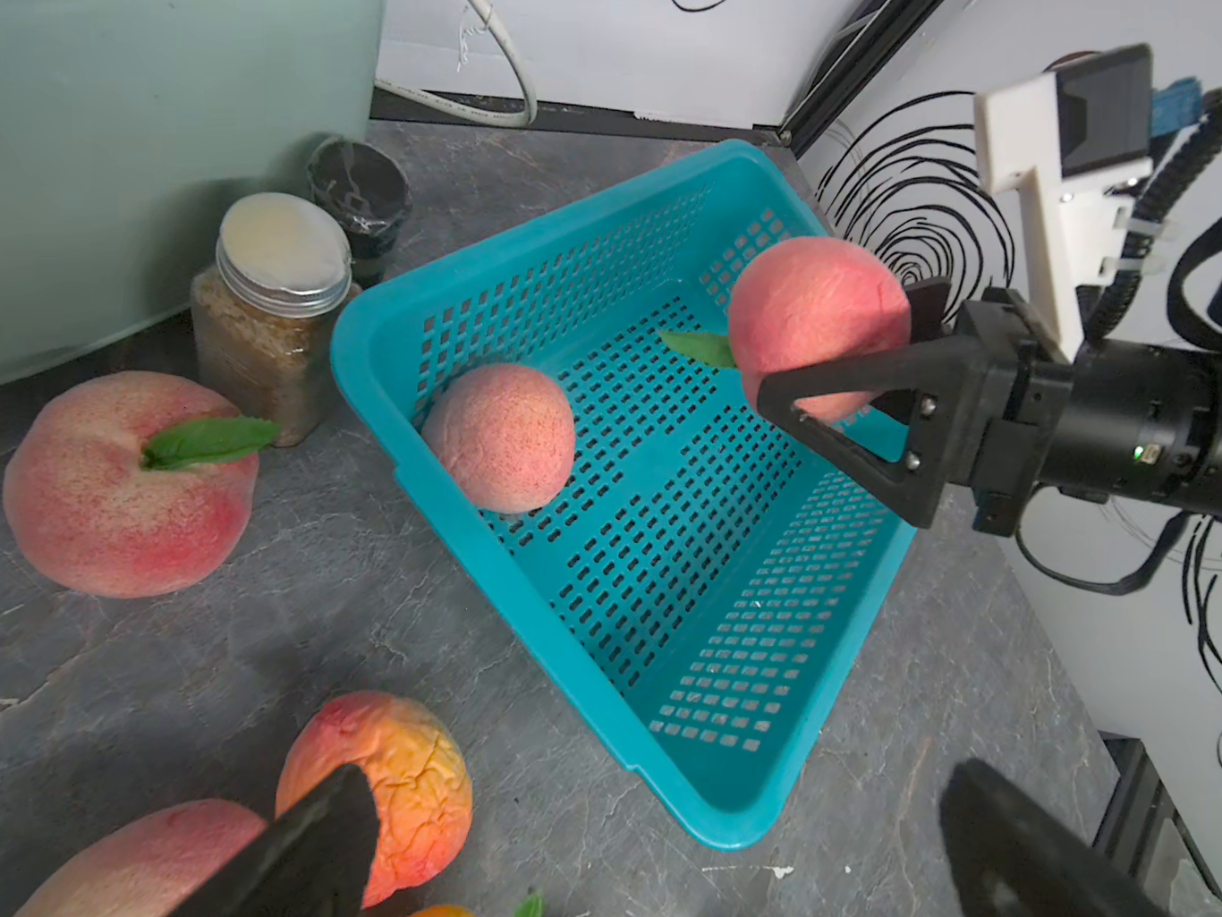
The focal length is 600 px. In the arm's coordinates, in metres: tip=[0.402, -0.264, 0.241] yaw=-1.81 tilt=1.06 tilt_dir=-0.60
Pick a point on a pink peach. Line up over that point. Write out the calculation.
Pink peach: at (813, 304)
Where the gripper would land: (415, 790)
Error right in the image ≈ 0.086 m
Error up in the image ≈ 0.151 m
Image right, in the arm's axes = (cos(yaw), sin(yaw)) = (cos(-1.81), sin(-1.81)) = (-0.237, -0.972)
Image up, in the arm's axes = (-sin(yaw), cos(yaw)) = (0.972, -0.237)
Move = error right × image right + error up × image up = 0.086 × (-0.237, -0.972) + 0.151 × (0.972, -0.237) = (0.126, -0.119) m
Goal = tip + move = (0.402, -0.264) + (0.126, -0.119) = (0.528, -0.383) m
Length of the move = √(0.126² + (-0.119)²) = 0.173 m
Lined up to begin with (within 0.02 m)? 0.173 ≥ 0.02, so no
